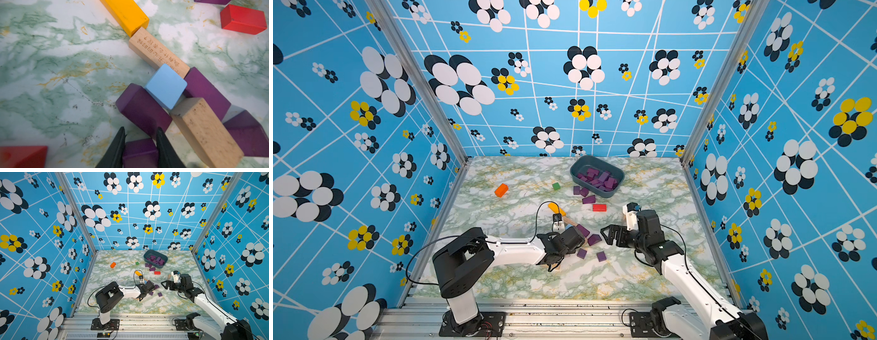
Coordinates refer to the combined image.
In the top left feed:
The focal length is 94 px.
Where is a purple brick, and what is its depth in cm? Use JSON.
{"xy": [139, 151], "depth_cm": 8.0}
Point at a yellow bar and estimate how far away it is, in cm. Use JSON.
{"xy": [126, 13], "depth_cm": 11.4}
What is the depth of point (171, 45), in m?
0.132
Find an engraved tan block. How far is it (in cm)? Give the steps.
Position in the image: (157, 52)
Edges: (133, 35), (184, 78)
Size in pixels = √((184 - 133)² + (78 - 35)²) = 67 px
Actual size ≈ 7.5 cm
Depth = focal length × actual size / size in pixels = 94 × 7.5 / 67 = 10.5 cm
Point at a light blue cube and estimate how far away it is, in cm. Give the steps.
Position in the image: (165, 85)
Edges: (153, 75), (178, 98)
Size in pixels = √((178 - 153)² + (98 - 75)²) = 34 px
Actual size ≈ 3.1 cm
Depth = focal length × actual size / size in pixels = 94 × 3.1 / 34 = 8.6 cm
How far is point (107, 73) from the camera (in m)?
0.113
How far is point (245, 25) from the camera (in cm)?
13.9
